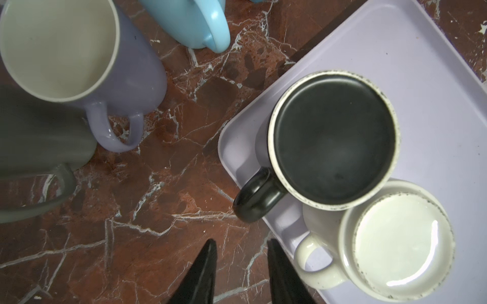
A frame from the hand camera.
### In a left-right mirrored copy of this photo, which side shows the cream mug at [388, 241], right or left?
left

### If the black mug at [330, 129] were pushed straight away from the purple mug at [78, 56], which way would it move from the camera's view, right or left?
right

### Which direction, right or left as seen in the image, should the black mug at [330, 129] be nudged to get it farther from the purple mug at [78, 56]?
right

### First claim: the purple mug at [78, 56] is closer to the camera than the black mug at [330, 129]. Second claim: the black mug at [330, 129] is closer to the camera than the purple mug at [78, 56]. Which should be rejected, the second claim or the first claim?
the first claim

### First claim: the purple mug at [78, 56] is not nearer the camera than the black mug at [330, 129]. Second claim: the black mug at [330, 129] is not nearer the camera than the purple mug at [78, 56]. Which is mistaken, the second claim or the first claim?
the second claim

